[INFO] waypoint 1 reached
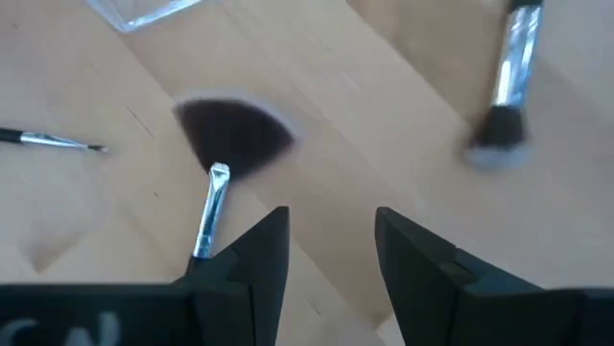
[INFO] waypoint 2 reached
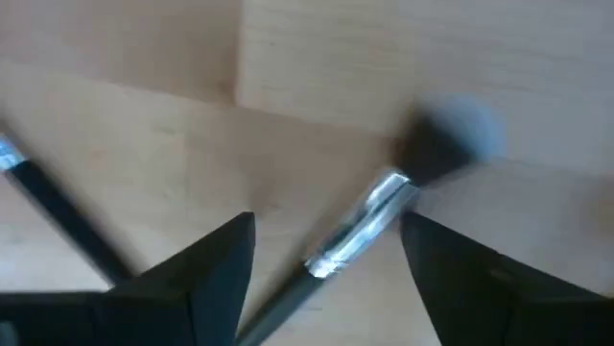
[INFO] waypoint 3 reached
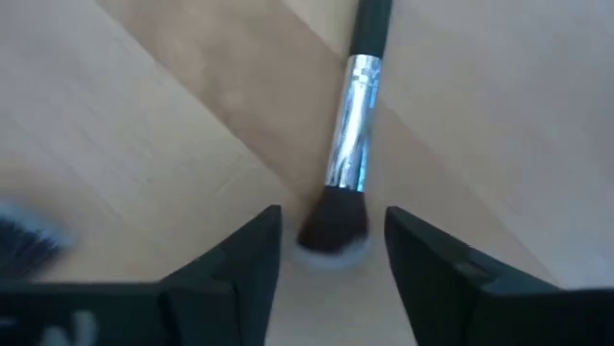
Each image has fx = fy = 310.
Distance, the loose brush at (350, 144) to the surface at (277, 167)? ~2.7 centimeters
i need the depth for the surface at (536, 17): It's 13.1 centimeters away.
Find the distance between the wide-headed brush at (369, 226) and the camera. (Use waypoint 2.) Maybe 10.8 centimeters.
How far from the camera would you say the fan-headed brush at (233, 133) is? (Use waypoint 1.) About 14.4 centimeters from the camera.
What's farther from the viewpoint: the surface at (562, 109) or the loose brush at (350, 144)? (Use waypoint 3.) The surface at (562, 109).
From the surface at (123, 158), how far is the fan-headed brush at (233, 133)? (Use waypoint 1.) That's roughly 5.4 centimeters.
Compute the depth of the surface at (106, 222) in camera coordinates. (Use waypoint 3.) Roughly 10.4 centimeters from the viewpoint.
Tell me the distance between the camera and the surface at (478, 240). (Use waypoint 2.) Maybe 11.0 centimeters.
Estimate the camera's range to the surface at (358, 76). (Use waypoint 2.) It's 8.9 centimeters away.
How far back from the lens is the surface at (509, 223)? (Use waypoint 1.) I'd say 13.7 centimeters.
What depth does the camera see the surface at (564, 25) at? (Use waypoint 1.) The surface at (564, 25) sits about 14.7 centimeters away.
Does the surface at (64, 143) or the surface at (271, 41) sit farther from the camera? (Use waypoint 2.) the surface at (64, 143)
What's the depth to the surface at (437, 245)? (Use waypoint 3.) Depth: 7.6 centimeters.
